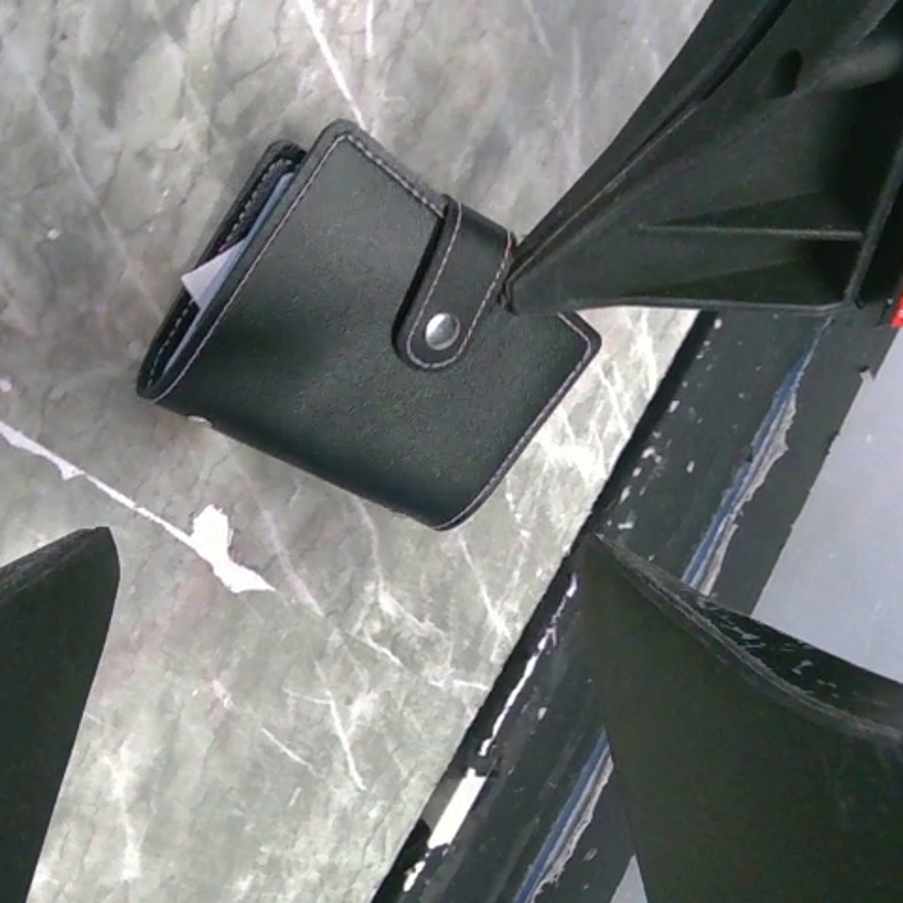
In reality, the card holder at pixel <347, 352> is 10.3 cm wide.
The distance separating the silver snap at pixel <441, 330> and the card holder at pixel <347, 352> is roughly 2.5 cm.
